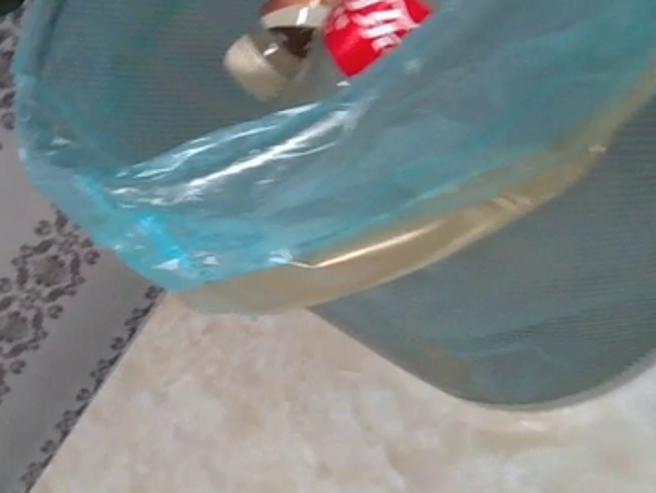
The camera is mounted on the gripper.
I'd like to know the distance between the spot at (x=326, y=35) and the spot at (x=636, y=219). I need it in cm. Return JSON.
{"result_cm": 15}
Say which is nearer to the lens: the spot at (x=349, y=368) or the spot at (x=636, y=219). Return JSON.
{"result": "spot at (x=636, y=219)"}
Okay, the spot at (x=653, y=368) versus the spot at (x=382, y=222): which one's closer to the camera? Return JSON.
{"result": "spot at (x=382, y=222)"}
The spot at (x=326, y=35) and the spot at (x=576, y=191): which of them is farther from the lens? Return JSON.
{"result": "spot at (x=326, y=35)"}
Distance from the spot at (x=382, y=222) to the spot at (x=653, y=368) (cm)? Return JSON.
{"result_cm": 25}
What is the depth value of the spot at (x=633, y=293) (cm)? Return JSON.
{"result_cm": 32}
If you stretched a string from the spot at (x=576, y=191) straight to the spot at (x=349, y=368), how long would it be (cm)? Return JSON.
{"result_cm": 26}
